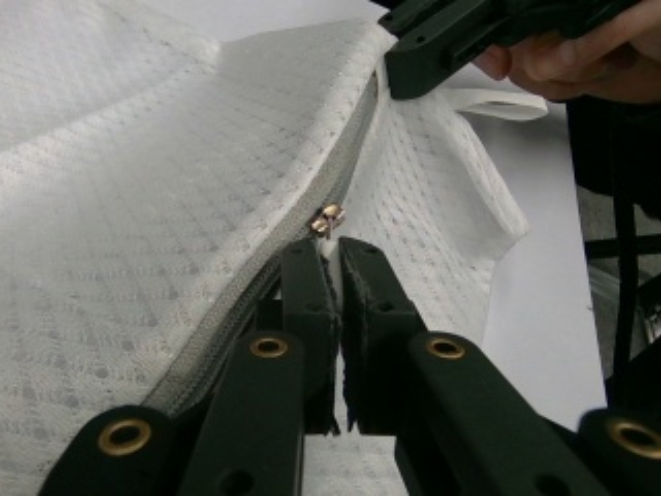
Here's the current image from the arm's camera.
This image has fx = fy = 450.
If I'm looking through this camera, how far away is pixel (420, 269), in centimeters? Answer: approximately 17.1 cm
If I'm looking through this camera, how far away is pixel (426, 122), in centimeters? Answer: approximately 18.2 cm
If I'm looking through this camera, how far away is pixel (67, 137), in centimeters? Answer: approximately 15.6 cm
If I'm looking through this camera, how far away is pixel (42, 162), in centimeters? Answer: approximately 14.7 cm
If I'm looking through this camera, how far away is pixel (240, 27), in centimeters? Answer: approximately 24.4 cm
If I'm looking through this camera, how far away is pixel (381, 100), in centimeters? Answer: approximately 17.0 cm
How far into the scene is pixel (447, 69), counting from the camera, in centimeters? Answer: approximately 17.3 cm
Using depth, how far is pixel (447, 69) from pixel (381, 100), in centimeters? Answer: approximately 2.8 cm
